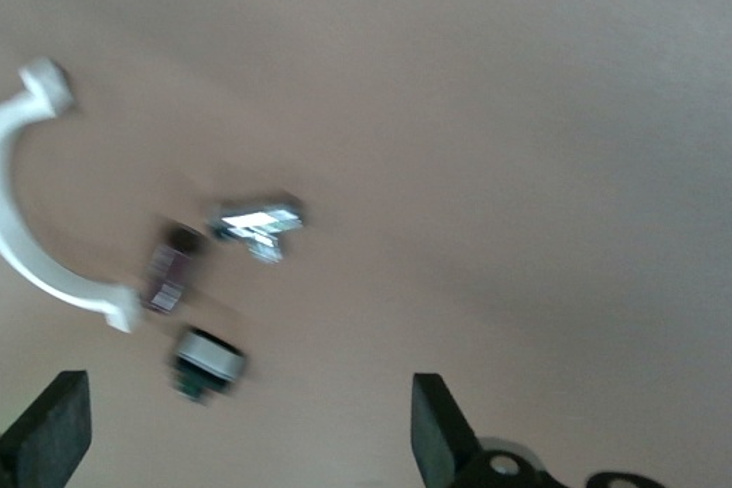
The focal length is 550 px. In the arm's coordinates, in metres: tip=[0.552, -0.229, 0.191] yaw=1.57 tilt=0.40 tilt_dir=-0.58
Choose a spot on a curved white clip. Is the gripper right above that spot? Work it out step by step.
Curved white clip: pixel (47, 98)
Where the gripper would land: (337, 169)
Error right in the image ≈ -0.183 m
Error up in the image ≈ 0.044 m
Image right, in the arm's axes = (cos(yaw), sin(yaw)) = (cos(1.57), sin(1.57)) = (0.001, 1.000)
Image up, in the arm's axes = (-sin(yaw), cos(yaw)) = (-1.000, 0.001)
Move = error right × image right + error up × image up = -0.183 × (0.001, 1.000) + 0.044 × (-1.000, 0.001) = (-0.044, -0.183) m
Goal = tip + move = (0.552, -0.229) + (-0.044, -0.183) = (0.508, -0.412) m
Length of the move = √((-0.044)² + (-0.183)²) = 0.188 m
Lined up (within 0.02 m)? 0.188 ≥ 0.02, so no
